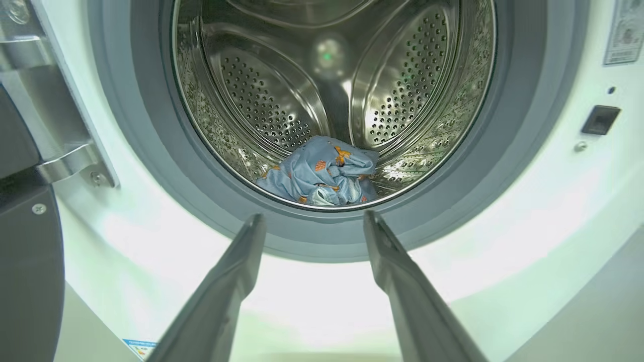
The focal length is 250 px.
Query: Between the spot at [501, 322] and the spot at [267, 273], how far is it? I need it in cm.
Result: The straight-line distance between the spot at [267, 273] and the spot at [501, 322] is 28 centimeters.
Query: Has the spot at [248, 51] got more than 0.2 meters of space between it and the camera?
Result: Yes.
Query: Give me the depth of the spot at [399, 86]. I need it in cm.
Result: From the viewpoint of this photo, the spot at [399, 86] is 50 centimeters away.
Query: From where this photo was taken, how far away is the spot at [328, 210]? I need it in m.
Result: The spot at [328, 210] has a depth from the camera of 0.30 meters.
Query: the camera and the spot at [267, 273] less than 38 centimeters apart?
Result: Yes.
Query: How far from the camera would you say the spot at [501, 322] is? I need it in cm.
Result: The spot at [501, 322] lies at roughly 28 centimeters from the camera.
